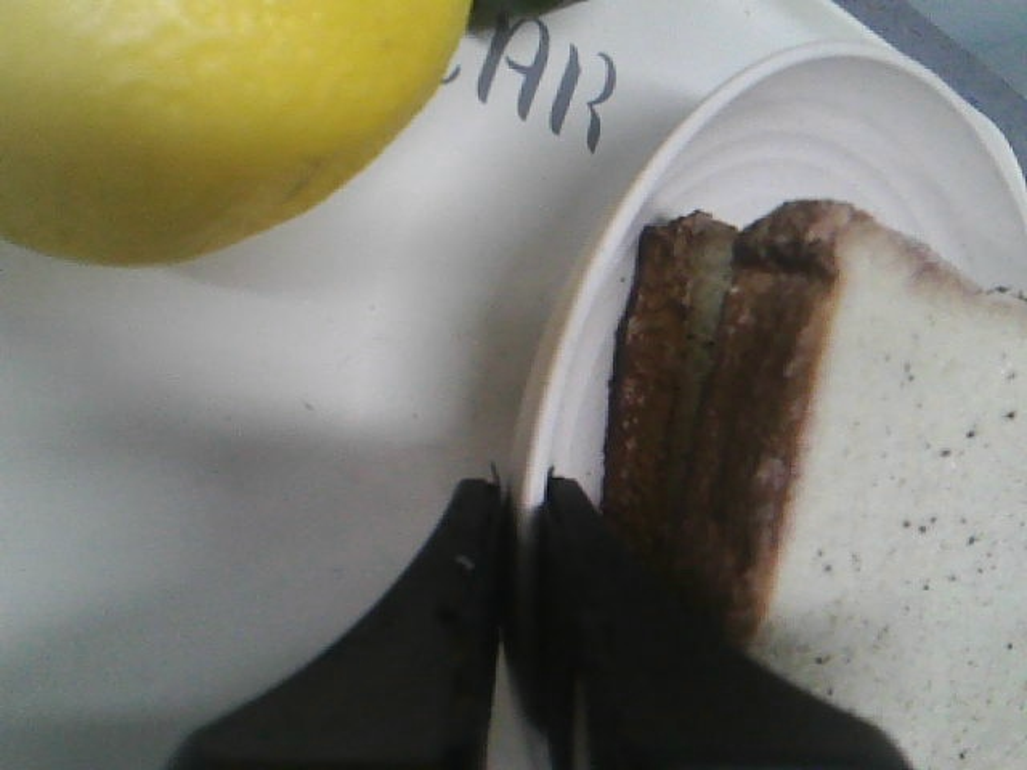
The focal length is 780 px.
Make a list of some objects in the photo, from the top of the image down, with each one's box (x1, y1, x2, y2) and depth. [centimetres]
yellow lemon: [0, 0, 470, 265]; 9.3 cm
bread slice: [661, 202, 1027, 770]; 11.9 cm
bread slice: [603, 212, 737, 573]; 13.4 cm

